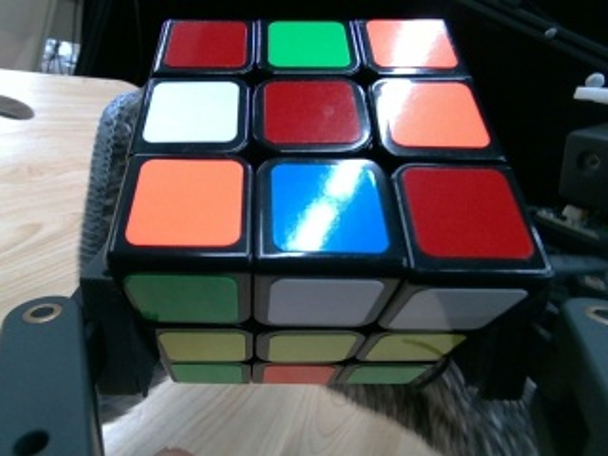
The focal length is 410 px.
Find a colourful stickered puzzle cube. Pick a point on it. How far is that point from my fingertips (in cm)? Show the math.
Where the fingertips would meet: at (288, 251), depth ≈ 11.2 cm
Colourful stickered puzzle cube: at (325, 249), depth ≈ 6.3 cm
Ahead = object depth - fingertip depth = 6.3 - 11.2 = -4.9 cm
Right of the fingertips ≈ 0.1 cm
Down from the fingertips ≈ -0.3 cm
Distance = √(ahead² + right² + down²) = √((-4.9)² + 0.1² + (-0.3)²) = 4.9 cm
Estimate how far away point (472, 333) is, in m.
0.08
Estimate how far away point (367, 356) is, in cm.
8.9
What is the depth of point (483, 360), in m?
0.08
